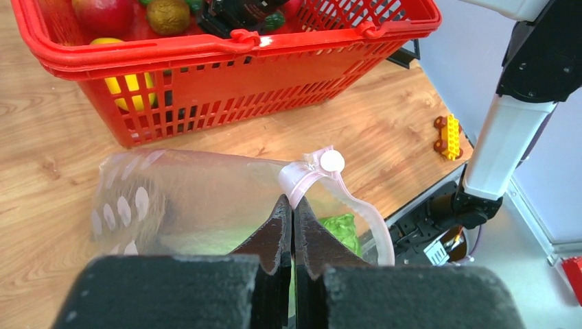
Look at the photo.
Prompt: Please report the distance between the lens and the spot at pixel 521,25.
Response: 29.8 centimeters.

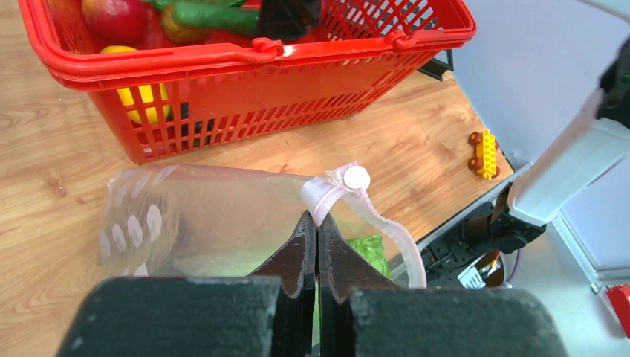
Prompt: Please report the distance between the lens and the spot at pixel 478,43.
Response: 73.9 centimeters.

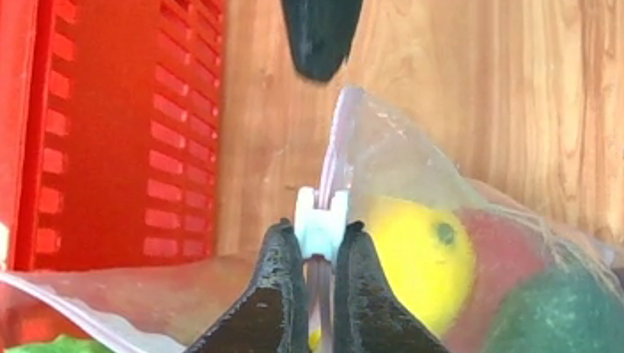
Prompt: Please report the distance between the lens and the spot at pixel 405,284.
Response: 23.2 centimeters.

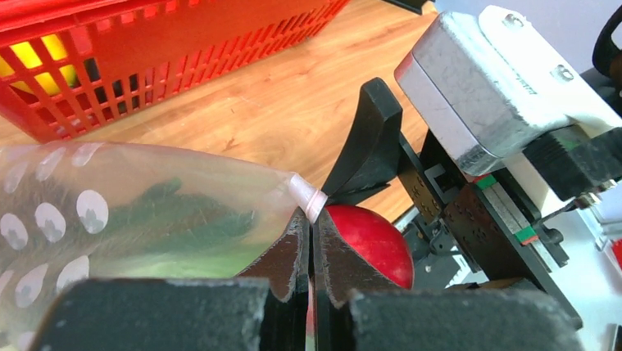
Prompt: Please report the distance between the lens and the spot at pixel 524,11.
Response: 62.5 centimeters.

